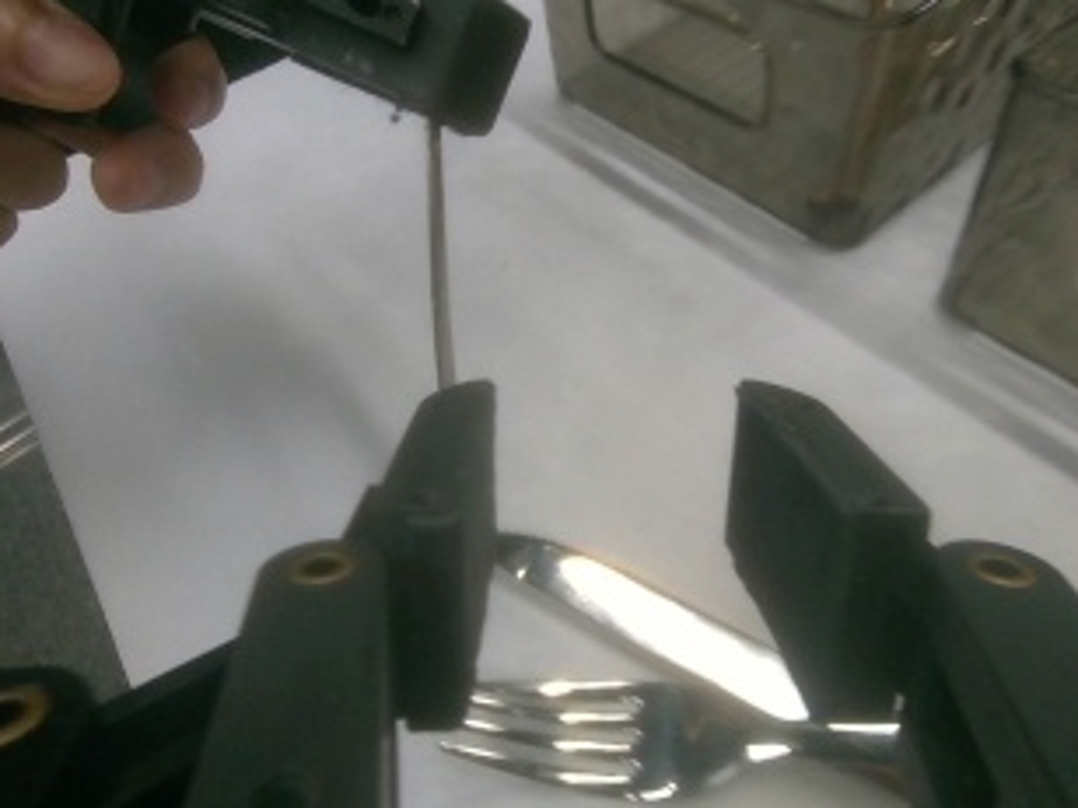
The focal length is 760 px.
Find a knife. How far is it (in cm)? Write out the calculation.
Pixel: (719, 655)
Edges: (640, 650), (667, 600)
Size in pixels = sqrt((667 - 640)^2 + (650 - 600)^2) = 57 px
True size ≈ 1.3 cm
Depth = focal length * true size / size in pixels = 760 * 1.3 / 57 = 17.3 cm
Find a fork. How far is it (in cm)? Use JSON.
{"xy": [642, 743], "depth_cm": 16.3}
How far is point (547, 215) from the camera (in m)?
0.277
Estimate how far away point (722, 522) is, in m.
0.195
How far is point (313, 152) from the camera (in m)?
0.322
